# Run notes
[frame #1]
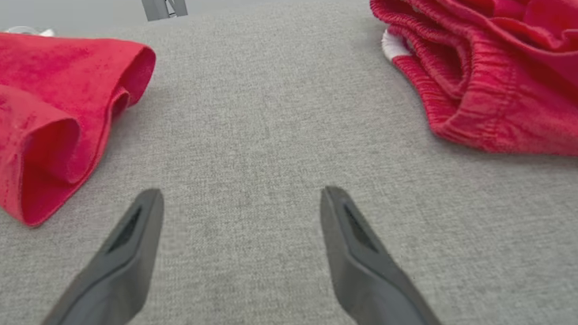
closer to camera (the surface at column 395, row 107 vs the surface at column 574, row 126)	surface at column 574, row 126
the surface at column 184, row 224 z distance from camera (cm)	14.5
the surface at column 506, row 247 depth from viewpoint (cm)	14.0
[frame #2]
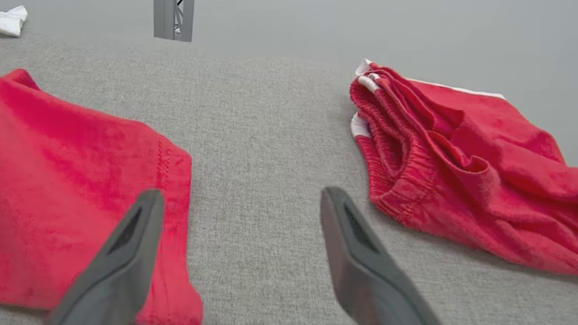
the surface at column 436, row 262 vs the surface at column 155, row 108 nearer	surface at column 436, row 262
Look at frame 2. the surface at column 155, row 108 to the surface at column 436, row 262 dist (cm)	19.3
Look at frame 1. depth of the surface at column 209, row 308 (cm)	12.1
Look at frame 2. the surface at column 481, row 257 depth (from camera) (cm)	22.4
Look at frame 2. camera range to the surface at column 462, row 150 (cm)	21.4
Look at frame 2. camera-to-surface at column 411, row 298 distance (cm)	7.4
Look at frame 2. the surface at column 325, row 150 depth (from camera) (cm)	26.5
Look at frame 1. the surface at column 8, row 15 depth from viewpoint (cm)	55.5
